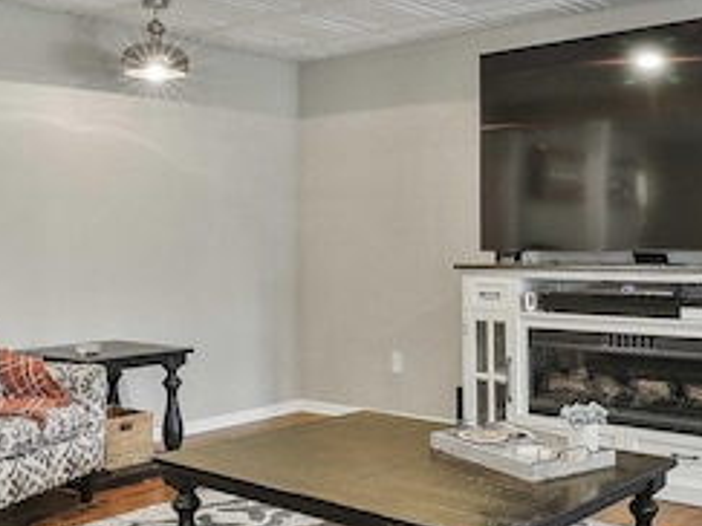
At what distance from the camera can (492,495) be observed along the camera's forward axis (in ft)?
8.35

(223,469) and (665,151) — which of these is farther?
(665,151)

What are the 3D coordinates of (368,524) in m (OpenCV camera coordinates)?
(0.05, 0.68, 2.42)

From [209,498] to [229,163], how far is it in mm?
2482

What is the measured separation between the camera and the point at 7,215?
197 inches

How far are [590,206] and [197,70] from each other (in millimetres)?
2595

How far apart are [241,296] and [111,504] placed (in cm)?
205

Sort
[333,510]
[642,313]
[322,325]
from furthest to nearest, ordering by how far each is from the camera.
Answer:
[322,325] → [642,313] → [333,510]

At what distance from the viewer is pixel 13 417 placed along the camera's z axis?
3.86m

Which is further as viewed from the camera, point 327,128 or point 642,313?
point 327,128

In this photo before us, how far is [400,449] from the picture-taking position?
10.2ft

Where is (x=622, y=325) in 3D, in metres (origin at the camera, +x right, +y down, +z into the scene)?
(1.32, 0.30, 4.36)

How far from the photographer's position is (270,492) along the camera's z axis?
2672 millimetres

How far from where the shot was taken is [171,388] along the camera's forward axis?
4.92 meters

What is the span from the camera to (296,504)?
2.59 meters

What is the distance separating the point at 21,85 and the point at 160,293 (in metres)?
1.41

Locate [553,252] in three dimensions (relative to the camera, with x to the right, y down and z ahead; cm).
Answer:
(112, -6, 497)

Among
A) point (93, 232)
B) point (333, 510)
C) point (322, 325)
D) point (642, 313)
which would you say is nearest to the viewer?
point (333, 510)

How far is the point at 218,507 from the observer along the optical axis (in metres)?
4.07

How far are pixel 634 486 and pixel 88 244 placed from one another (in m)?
3.57

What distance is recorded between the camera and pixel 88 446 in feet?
13.6

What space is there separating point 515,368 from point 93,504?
2123mm
